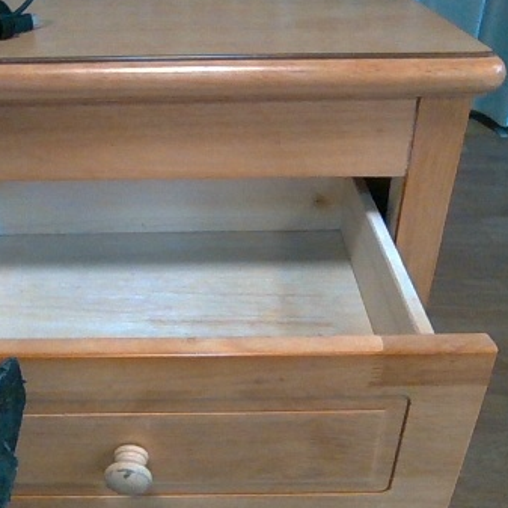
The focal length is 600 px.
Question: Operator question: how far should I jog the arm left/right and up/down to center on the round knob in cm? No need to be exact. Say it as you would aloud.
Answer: left by five centimetres, then down by nineteen centimetres

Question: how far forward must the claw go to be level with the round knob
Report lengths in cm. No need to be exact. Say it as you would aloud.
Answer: thirteen centimetres

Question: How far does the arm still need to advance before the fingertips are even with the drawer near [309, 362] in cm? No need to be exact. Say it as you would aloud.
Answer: fifteen centimetres

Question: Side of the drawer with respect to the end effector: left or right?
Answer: right

